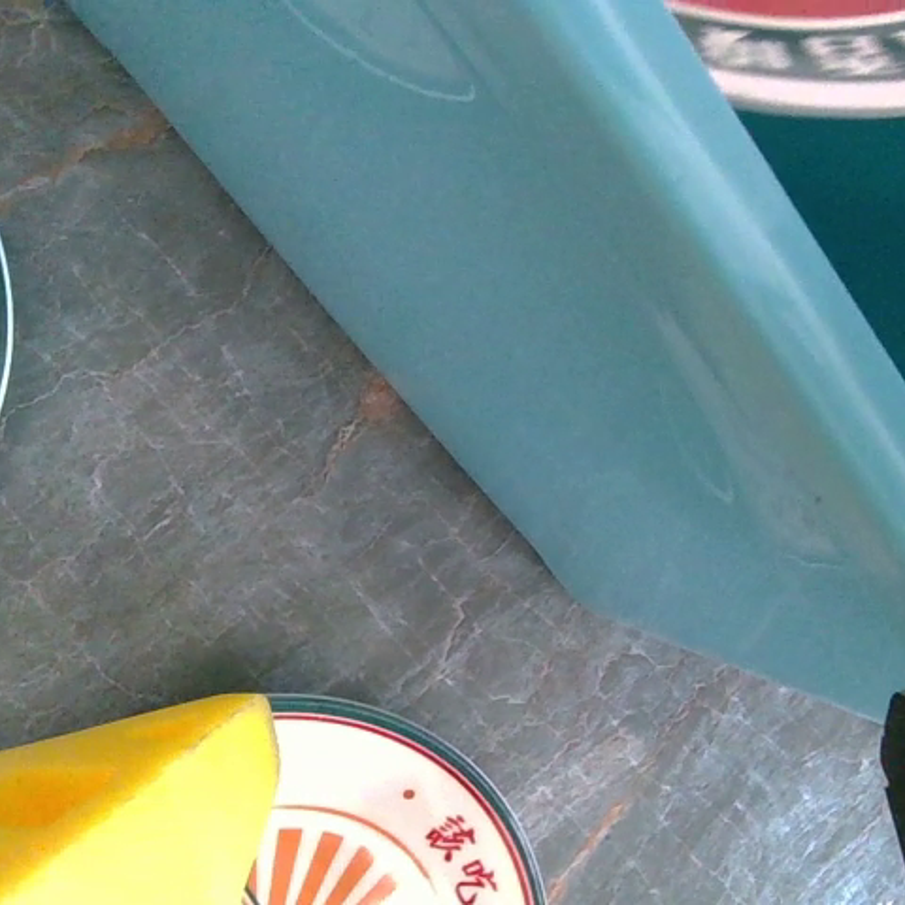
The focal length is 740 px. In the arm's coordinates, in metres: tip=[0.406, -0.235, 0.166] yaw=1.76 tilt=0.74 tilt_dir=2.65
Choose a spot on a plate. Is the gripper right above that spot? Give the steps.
Plate: at (387, 819)
Spot straight below the gripper: (330, 615)
Error right in the picture ≈ 0.016 m
Error up in the picture ≈ -0.060 m
Picture right, in the arm's axes = (cos(yaw), sin(yaw)) = (cos(1.76), sin(1.76)) = (-0.188, 0.982)
Picture up, in the arm's axes = (-sin(yaw), cos(yaw)) = (-0.982, -0.188)
Move = error right * picture right + error up * picture up = 0.016 * (-0.188, 0.982) + (-0.060) * (-0.982, -0.188) = (0.056, 0.027) m
Target = tip + move = (0.406, -0.235) + (0.056, 0.027) = (0.462, -0.208) m
Length of the move = sqrt(0.056^2 + 0.027^2) = 0.062 m
Lined up (within 0.02 m)? 0.062 >= 0.02, so no
